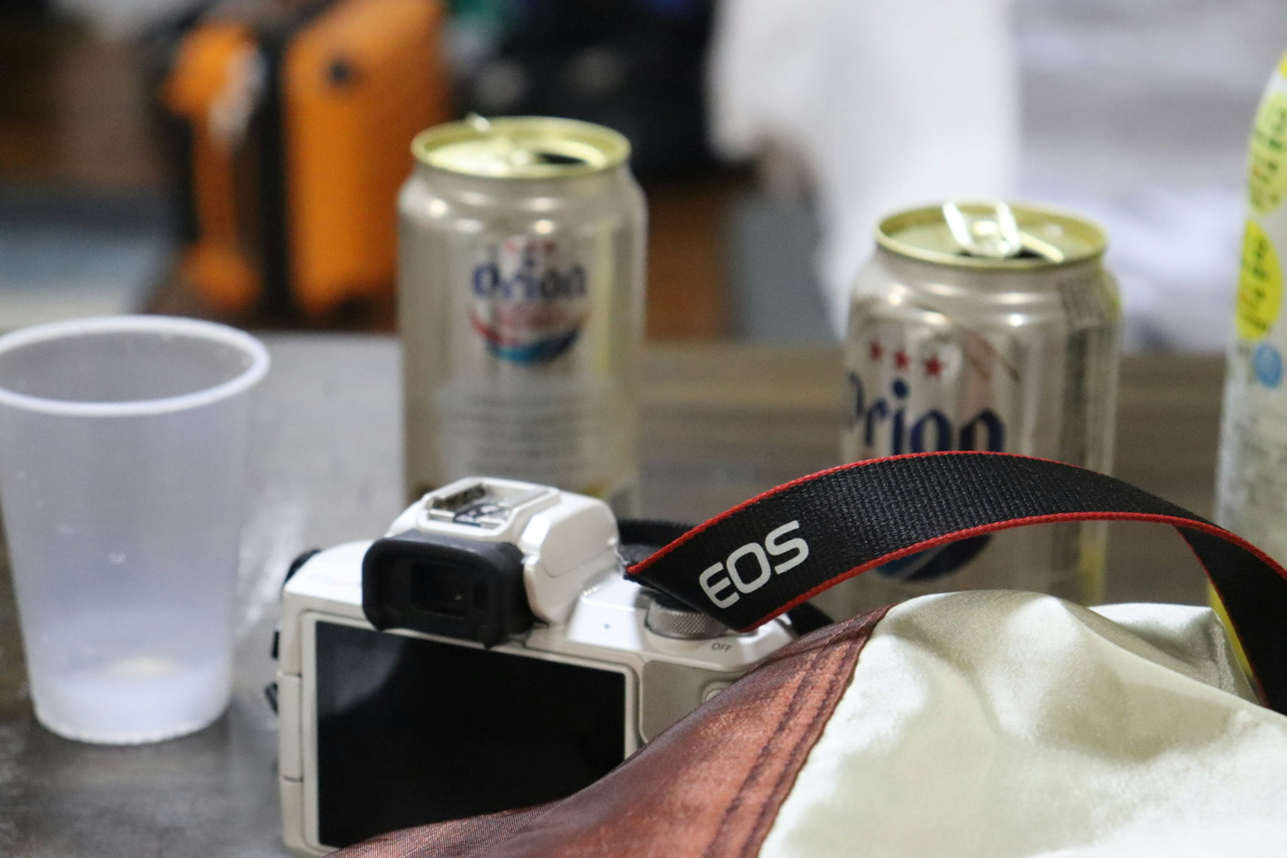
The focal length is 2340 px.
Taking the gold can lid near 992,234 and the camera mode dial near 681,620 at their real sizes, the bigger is the gold can lid.
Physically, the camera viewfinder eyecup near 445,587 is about 3.5cm in length.
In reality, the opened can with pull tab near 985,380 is 6.4cm wide.
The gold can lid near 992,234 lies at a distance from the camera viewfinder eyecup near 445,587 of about 16.5cm.
